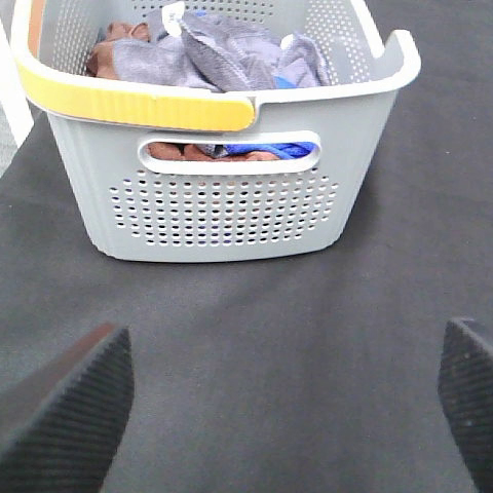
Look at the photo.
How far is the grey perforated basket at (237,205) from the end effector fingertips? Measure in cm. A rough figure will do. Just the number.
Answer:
27
